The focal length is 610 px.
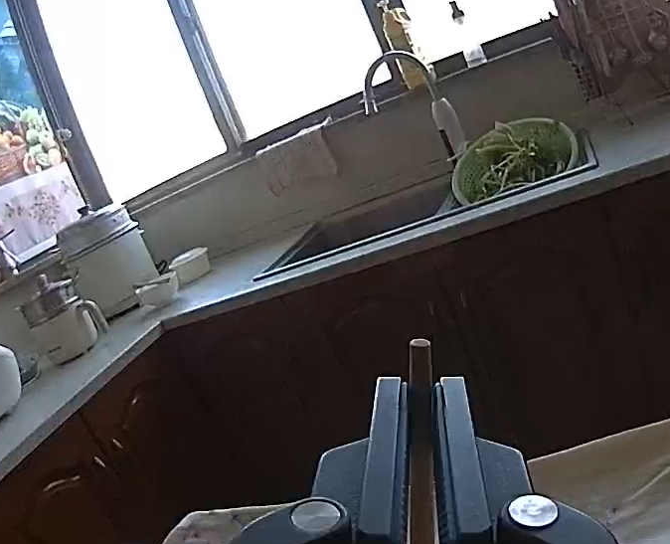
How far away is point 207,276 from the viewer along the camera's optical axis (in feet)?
5.651

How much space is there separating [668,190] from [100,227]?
1.508 m

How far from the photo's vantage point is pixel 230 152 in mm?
2059

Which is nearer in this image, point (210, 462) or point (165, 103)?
point (210, 462)

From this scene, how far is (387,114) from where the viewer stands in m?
1.649

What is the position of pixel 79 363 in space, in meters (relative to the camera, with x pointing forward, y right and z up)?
(1.403, -0.632, -0.227)

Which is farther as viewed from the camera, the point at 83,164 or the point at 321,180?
the point at 83,164

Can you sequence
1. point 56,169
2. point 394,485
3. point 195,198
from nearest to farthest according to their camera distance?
point 394,485 < point 195,198 < point 56,169

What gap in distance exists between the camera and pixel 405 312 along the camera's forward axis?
49.46 inches

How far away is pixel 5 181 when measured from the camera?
75.35 inches

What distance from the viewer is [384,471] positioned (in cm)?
9.2

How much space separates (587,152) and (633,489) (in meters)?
0.963

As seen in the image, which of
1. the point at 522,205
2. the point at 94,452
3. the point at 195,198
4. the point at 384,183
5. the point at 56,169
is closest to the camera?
the point at 522,205

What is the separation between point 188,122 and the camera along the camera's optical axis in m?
2.105

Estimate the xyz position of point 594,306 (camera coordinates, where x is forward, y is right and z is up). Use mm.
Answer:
(1118, 504, -73)

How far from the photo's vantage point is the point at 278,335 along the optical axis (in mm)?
1382

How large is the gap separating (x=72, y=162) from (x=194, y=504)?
146.9 cm

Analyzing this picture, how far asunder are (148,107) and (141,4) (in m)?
0.385

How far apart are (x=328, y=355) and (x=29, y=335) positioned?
87.2 centimetres

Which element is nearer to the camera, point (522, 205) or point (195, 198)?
point (522, 205)

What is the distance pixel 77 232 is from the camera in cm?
173.0

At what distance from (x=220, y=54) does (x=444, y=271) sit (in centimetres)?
124.9

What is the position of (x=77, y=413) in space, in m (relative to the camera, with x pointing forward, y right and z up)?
(1.182, -0.544, -0.297)
